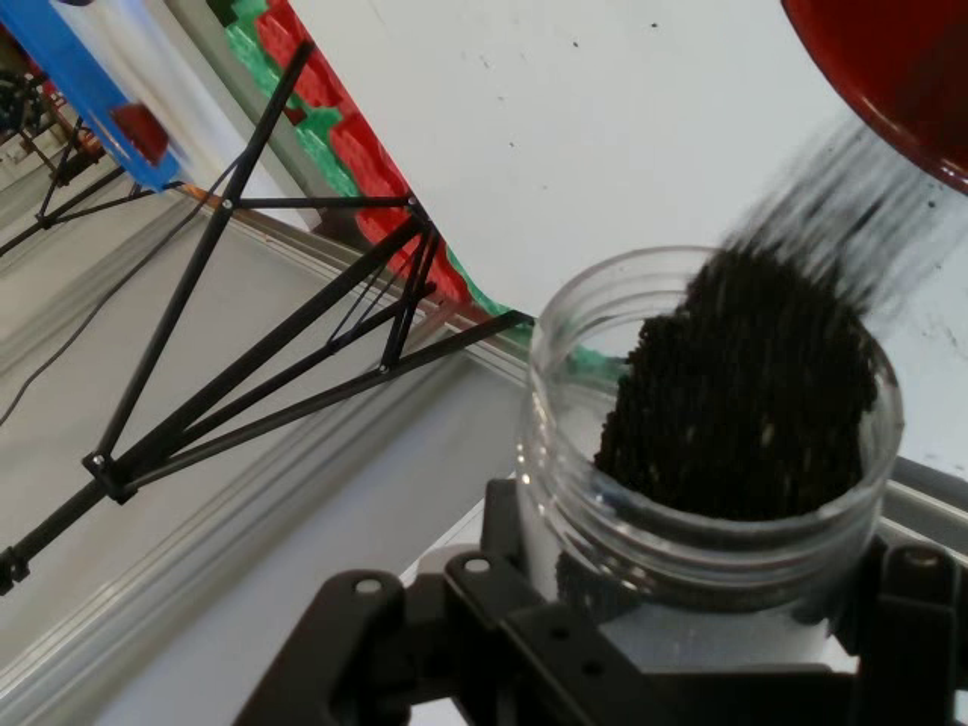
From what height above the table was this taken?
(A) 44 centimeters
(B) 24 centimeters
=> B
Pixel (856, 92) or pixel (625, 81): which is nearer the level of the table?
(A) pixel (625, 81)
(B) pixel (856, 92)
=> A
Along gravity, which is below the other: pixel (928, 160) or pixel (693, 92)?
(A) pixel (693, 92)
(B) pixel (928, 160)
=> A
